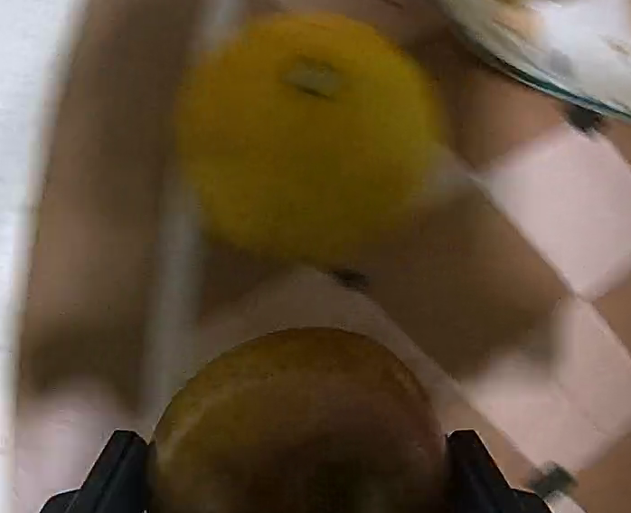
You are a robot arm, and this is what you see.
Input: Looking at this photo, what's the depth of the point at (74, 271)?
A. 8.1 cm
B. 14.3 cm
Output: B.
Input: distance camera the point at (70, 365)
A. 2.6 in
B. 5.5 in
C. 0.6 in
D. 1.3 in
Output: B.
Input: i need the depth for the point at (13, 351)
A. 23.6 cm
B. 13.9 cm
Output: B.
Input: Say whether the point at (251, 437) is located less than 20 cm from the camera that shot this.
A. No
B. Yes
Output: B.
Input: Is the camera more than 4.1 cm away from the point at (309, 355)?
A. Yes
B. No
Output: A.
